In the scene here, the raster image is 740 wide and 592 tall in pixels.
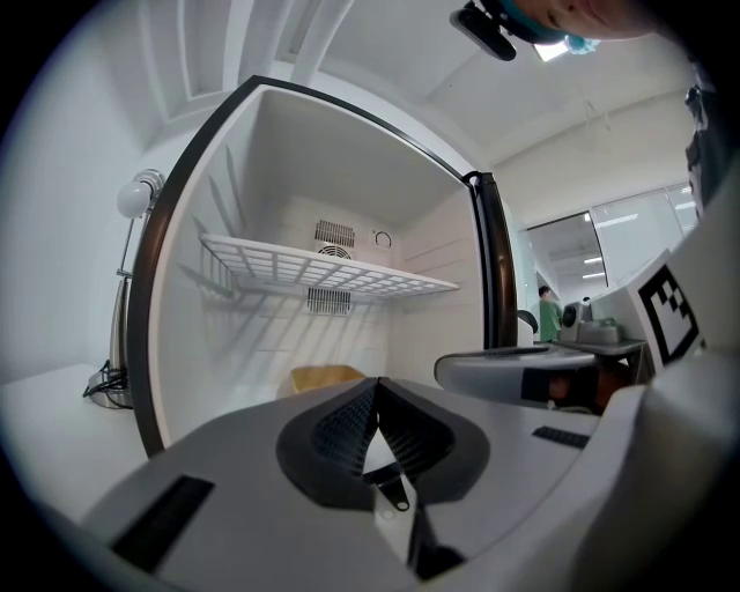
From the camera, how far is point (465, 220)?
0.290m

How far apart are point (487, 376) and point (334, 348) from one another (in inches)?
11.85

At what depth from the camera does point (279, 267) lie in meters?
0.198

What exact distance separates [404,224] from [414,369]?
348 millimetres

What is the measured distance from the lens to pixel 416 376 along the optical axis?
1.116ft

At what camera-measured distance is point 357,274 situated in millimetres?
227

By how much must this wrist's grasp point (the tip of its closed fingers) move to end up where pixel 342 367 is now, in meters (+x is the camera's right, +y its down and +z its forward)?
(-0.072, 0.096, 0.226)

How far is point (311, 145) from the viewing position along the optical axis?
20.6cm

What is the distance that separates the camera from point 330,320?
1.115 feet

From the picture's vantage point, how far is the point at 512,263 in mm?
244

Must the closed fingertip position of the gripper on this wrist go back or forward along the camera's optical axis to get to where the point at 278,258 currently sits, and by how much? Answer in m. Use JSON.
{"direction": "forward", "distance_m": 0.057}

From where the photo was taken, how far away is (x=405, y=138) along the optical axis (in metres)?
0.207

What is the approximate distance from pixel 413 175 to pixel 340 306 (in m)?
0.289

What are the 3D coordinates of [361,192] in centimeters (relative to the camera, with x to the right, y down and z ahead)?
(-2.6, -20.5, 32.0)

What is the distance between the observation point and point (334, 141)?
0.204 metres

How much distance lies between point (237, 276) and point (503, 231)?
461 mm

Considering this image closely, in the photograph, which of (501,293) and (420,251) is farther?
(420,251)

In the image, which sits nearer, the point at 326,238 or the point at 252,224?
the point at 252,224

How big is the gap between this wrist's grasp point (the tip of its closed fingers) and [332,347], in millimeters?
248

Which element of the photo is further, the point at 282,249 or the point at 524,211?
the point at 524,211

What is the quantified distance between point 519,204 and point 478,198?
254.7 centimetres

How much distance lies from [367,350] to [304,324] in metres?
0.147

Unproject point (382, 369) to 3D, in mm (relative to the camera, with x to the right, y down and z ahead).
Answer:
(19, 175, 385)

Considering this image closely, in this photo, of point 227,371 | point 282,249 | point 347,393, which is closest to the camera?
point 347,393

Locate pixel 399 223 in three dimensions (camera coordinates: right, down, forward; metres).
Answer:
(0.065, -0.181, 0.423)

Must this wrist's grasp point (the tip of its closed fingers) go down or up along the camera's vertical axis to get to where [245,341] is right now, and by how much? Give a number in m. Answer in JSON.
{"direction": "down", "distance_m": 0.028}

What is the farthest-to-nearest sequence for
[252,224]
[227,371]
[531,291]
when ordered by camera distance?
[531,291]
[252,224]
[227,371]
